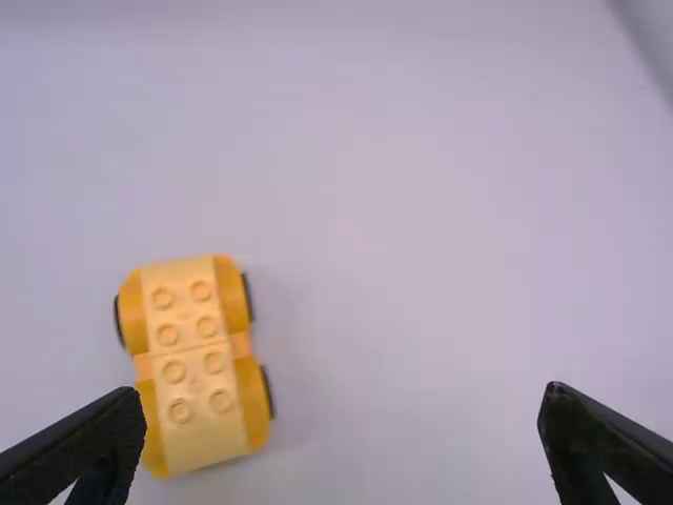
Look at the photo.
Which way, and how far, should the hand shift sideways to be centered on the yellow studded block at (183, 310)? left 6.7 centimeters
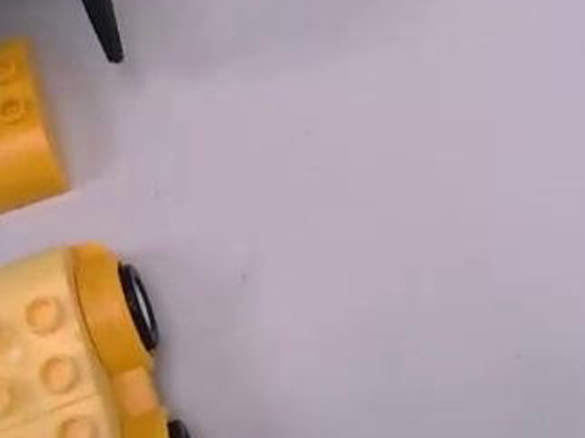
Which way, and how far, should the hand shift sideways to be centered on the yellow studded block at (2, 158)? left 10.4 centimeters
